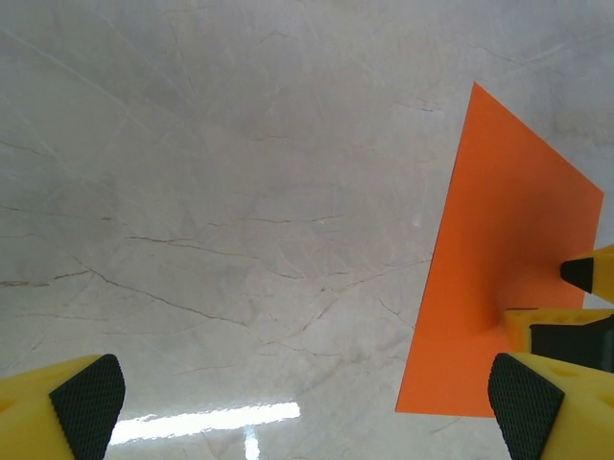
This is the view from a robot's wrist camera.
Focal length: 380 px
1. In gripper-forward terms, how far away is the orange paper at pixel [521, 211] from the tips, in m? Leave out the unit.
0.162
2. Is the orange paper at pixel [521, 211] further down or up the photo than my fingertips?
up
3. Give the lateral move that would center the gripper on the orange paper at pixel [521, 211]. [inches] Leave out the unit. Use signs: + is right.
5.8
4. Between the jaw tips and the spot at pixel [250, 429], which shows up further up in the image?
the jaw tips
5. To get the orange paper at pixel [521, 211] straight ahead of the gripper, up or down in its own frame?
down
